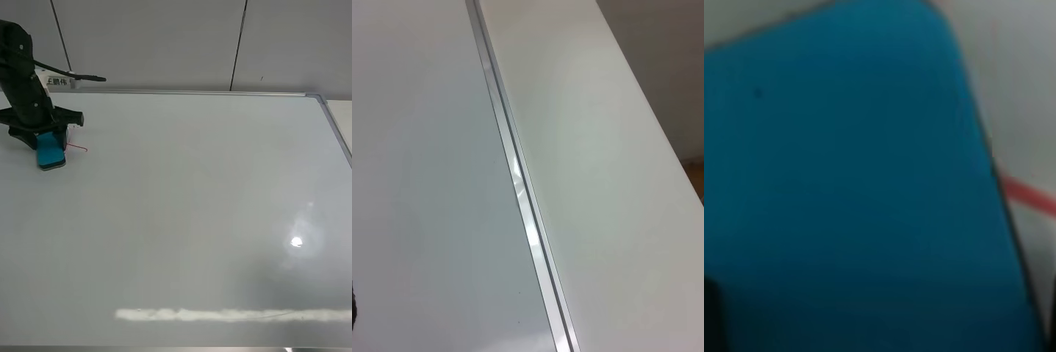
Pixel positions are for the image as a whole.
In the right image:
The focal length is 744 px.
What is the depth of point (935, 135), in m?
0.100
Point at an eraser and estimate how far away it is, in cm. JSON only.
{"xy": [847, 232], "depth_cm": 10.5}
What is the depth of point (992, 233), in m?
0.103
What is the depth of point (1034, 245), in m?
0.116
